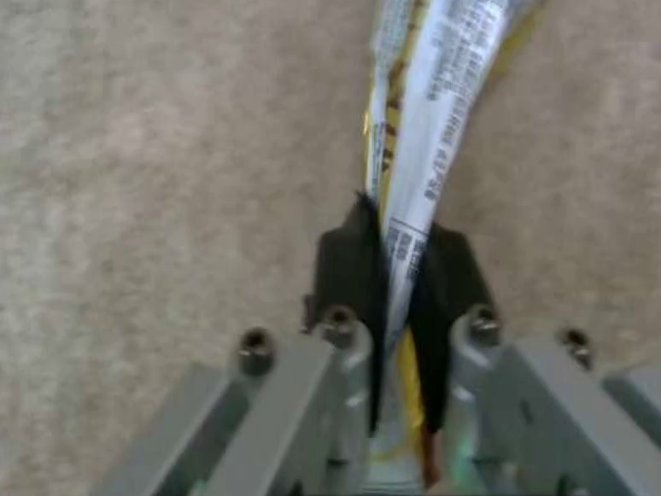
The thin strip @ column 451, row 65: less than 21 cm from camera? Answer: yes
